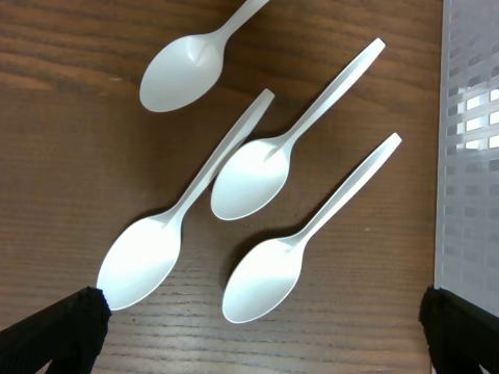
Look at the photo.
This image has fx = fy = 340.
Relative to my fingers, the thin white utensil handle at pixel (375, 160) is on my right.
The left/right displacement of the spoon at pixel (251, 181) relative to the tool tip is 0.6cm left.
From the viewpoint of this photo, the spoon at pixel (251, 181) is 21.1cm away.
From the lens, the thin white utensil handle at pixel (375, 160) is about 23.5cm away.
